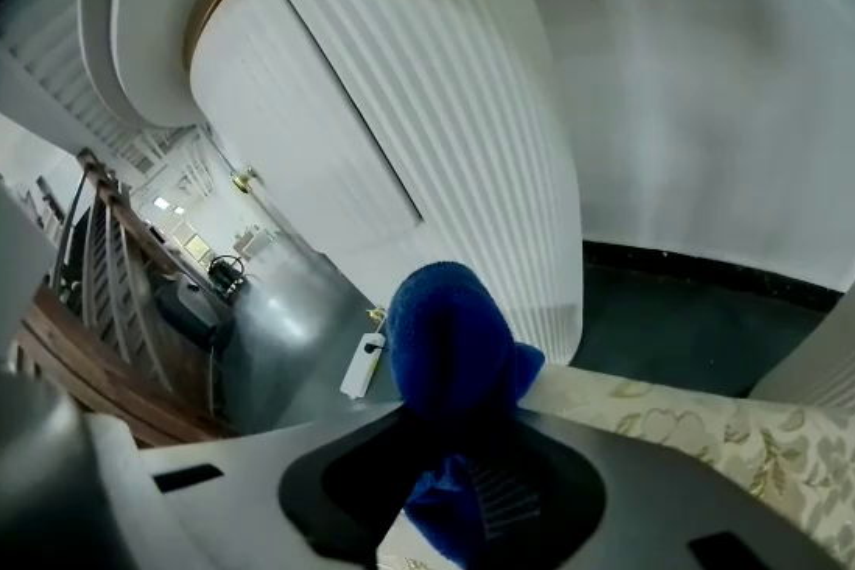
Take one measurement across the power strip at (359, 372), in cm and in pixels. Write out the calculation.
True span ≈ 24.6 cm
Endpoints: (349, 398), (376, 331)
Span in the image = √((376 - 349)² + (398 - 331)²) = 72 px
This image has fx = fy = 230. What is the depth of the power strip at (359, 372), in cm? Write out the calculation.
Depth = focal length × true span / span in the image = 230 × 24.6 / 72 = 78.6 cm
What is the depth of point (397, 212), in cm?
17.9
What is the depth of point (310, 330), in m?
1.06
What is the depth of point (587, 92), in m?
0.33
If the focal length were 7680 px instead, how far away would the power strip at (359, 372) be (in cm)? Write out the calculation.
Depth = focal length × true span / span in the image = 7680 × 24.6 / 72 = 2624.0 cm
